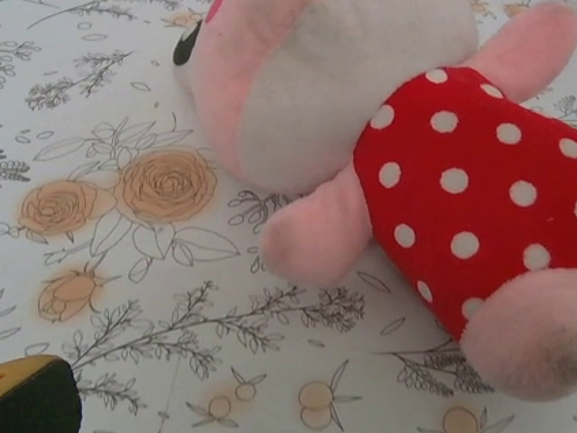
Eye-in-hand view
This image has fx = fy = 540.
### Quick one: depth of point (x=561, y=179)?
0.15 metres

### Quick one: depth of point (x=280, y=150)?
0.19 metres

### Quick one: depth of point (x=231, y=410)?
0.18 metres

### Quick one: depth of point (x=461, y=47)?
0.18 metres

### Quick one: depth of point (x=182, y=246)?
0.21 metres

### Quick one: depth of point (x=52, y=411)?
0.09 metres

